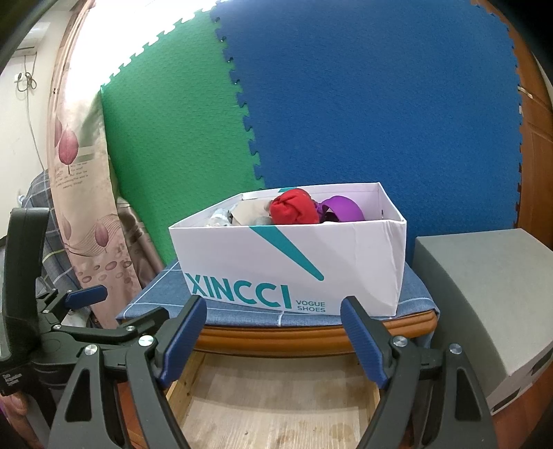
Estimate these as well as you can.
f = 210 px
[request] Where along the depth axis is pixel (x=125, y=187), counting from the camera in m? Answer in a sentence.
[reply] Its depth is about 0.722 m.
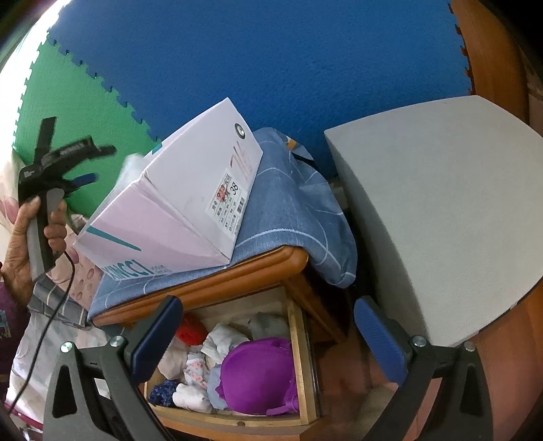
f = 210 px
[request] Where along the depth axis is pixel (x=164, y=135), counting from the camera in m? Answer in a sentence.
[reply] Its depth is about 0.484 m.
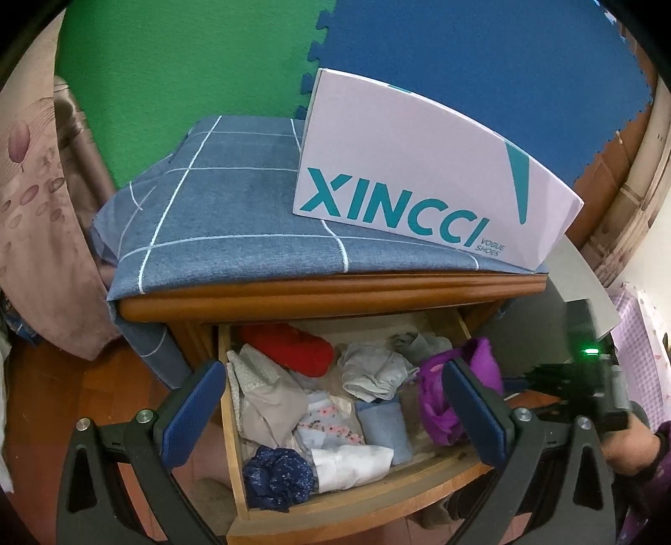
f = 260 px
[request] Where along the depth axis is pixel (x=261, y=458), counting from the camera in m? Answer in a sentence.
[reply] Its depth is about 0.228 m.
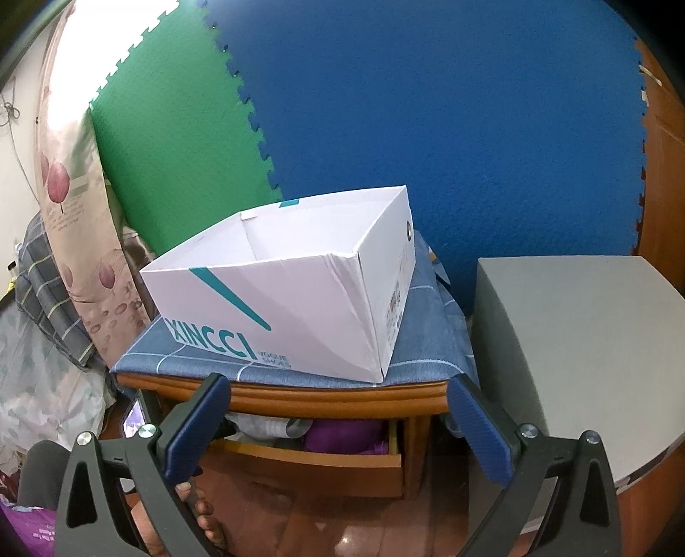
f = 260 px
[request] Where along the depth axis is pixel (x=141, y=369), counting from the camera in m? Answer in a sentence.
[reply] Its depth is about 0.267 m.
